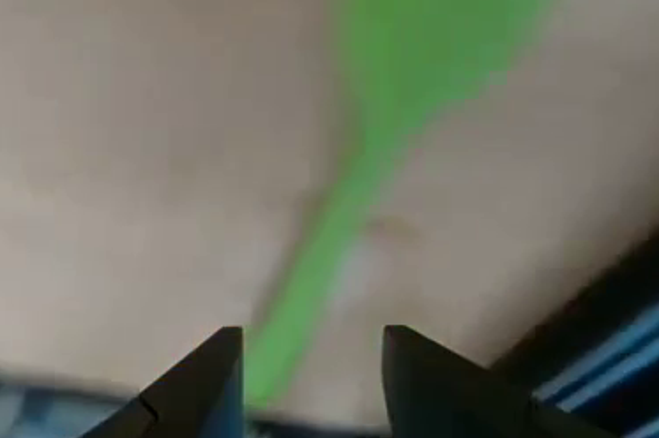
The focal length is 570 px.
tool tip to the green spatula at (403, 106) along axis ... 0.04 m.
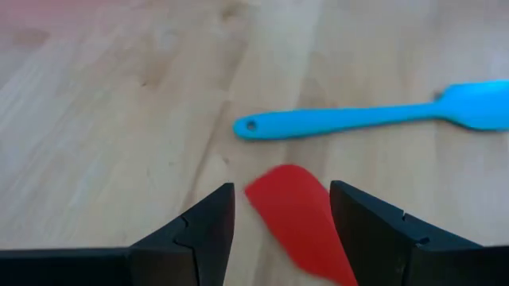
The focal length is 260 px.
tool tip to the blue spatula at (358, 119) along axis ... 0.06 m.
